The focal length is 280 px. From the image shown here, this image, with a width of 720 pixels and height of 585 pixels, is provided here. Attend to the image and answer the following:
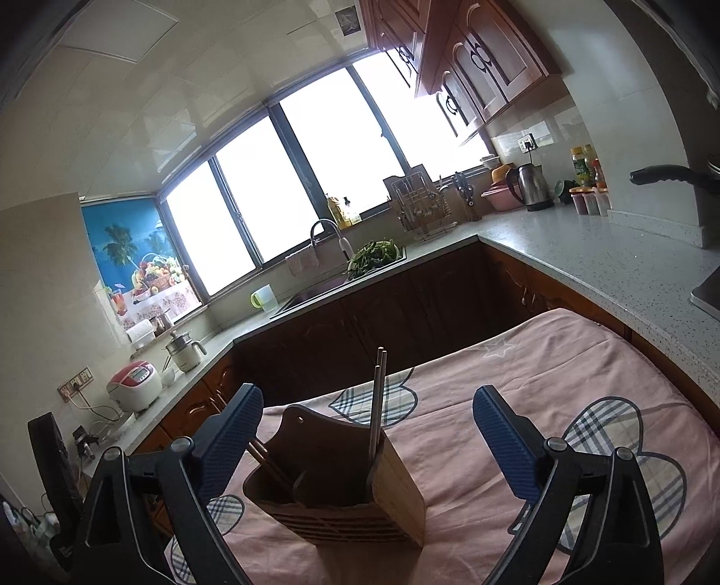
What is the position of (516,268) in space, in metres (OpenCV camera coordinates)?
(0.492, -0.132, 0.803)

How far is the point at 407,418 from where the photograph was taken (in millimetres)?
415

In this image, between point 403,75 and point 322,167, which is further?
point 322,167

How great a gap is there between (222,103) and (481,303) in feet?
6.83

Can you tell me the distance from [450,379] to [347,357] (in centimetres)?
102.1

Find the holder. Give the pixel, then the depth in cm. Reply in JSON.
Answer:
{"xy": [341, 486], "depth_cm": 21.8}

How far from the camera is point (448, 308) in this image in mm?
1275

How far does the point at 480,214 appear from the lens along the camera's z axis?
1.47m

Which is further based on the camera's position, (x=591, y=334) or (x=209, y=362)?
(x=209, y=362)

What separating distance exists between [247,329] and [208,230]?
1.14m

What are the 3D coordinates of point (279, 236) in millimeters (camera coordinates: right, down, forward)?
(-670, -557, 2026)

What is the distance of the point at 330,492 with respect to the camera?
0.21 m

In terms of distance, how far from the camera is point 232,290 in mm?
2017

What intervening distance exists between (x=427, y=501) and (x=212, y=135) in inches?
100.37

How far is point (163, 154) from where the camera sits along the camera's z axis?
1455 millimetres

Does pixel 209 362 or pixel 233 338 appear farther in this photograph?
pixel 233 338

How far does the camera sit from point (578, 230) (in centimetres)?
62.4

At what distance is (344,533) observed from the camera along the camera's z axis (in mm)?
212
